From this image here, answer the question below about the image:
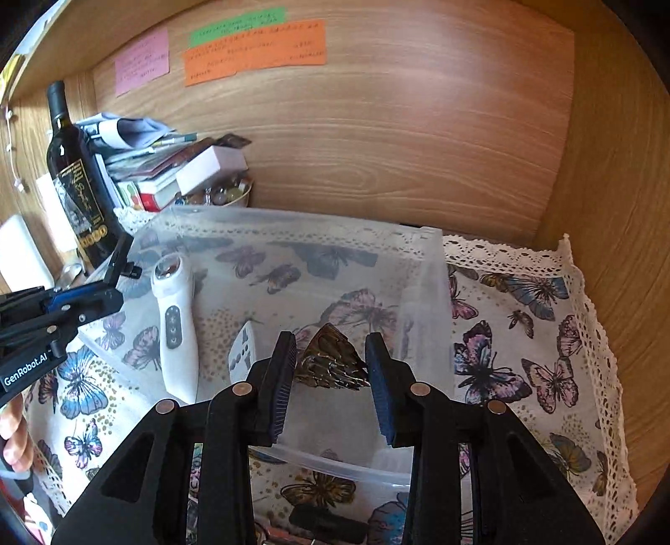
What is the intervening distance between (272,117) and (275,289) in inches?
8.70

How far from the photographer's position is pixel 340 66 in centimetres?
22.1

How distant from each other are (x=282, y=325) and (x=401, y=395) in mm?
142

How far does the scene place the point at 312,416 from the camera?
0.148 m

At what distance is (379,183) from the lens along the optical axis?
0.311 m

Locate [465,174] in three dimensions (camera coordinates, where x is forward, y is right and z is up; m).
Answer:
(0.271, 0.171, 0.129)

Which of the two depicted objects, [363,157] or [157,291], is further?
[363,157]

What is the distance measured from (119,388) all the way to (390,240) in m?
0.301

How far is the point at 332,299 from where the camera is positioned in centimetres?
22.4

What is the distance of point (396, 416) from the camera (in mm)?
68

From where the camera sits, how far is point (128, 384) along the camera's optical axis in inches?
5.91

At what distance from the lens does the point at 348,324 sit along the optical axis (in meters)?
0.204

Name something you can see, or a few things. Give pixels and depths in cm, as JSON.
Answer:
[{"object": "butterfly cloth", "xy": [523, 335], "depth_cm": 17.9}]

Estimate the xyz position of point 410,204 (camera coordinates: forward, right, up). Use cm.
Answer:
(31.9, 10.7, 9.6)

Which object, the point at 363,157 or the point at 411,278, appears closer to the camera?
the point at 411,278

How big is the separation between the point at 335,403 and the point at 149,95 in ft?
1.596

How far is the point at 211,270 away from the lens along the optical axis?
0.829 ft

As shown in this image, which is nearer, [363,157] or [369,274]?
[369,274]
